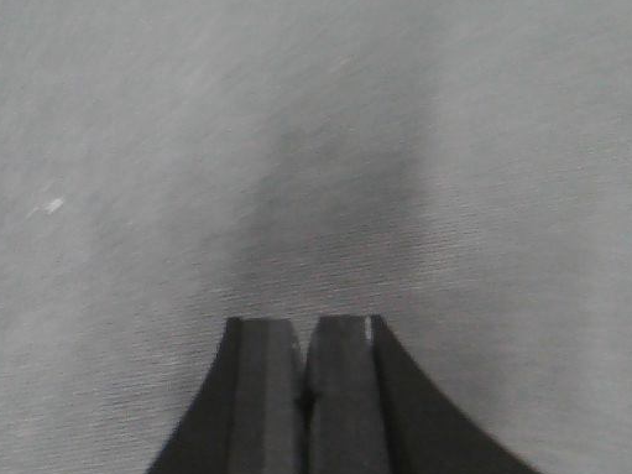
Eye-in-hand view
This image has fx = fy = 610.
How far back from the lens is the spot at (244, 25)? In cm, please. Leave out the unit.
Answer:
23.6
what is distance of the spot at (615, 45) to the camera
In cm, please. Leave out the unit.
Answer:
23.3
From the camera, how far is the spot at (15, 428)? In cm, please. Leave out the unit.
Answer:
20.7
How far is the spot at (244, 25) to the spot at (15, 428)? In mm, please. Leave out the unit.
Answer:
167
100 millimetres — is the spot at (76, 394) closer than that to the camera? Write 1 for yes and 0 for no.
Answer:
0
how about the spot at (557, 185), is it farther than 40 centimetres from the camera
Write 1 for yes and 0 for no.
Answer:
0
